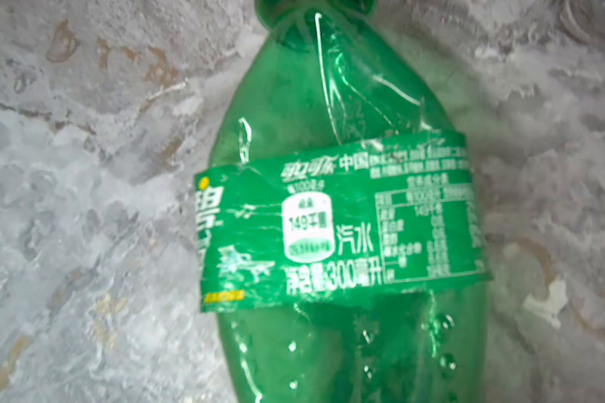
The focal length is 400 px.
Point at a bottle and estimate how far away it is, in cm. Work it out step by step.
Location: (344, 263)
Edge pixels: (199, 252), (481, 238)
Span in the image = √((481 - 199)² + (252 - 238)²) = 282 px
Real span ≈ 6.1 cm
Depth = focal length × real span / span in the image = 400 × 6.1 / 282 = 8.7 cm
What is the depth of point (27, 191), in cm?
15.1
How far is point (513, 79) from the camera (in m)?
0.135
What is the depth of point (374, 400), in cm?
7.7
